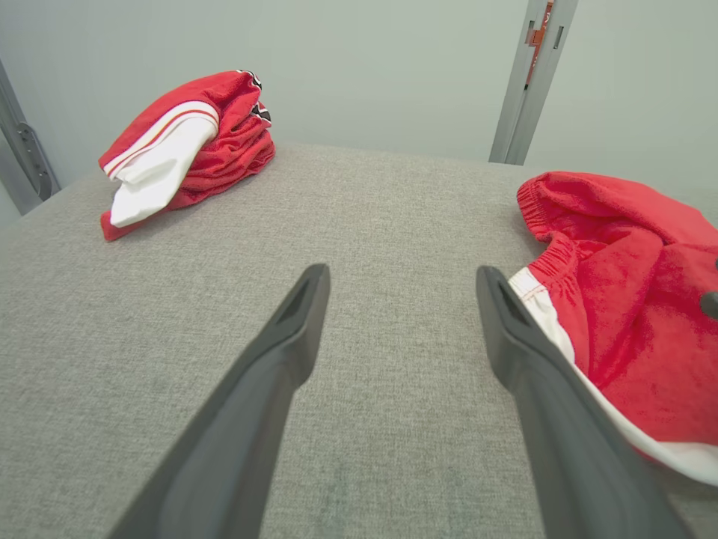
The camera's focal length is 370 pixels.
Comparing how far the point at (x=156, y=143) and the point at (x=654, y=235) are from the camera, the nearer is the point at (x=654, y=235).
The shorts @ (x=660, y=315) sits 18 cm from the camera.
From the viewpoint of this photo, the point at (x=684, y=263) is 18 cm away.
